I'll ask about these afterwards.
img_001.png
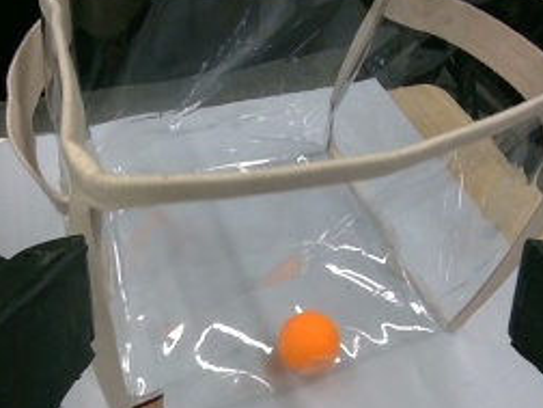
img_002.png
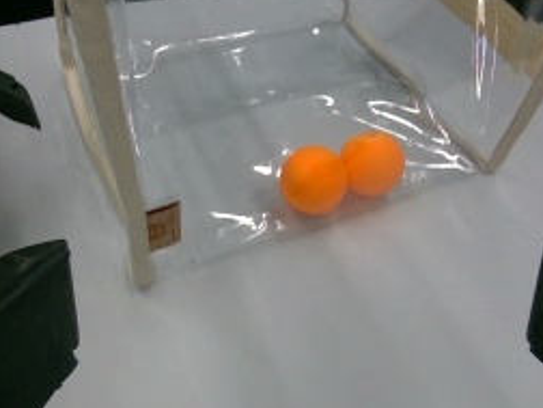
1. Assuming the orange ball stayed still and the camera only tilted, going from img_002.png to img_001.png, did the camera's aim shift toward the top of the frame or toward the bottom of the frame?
toward the top of the frame
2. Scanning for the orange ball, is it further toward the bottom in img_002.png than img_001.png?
no
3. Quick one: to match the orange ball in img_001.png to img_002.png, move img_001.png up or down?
up
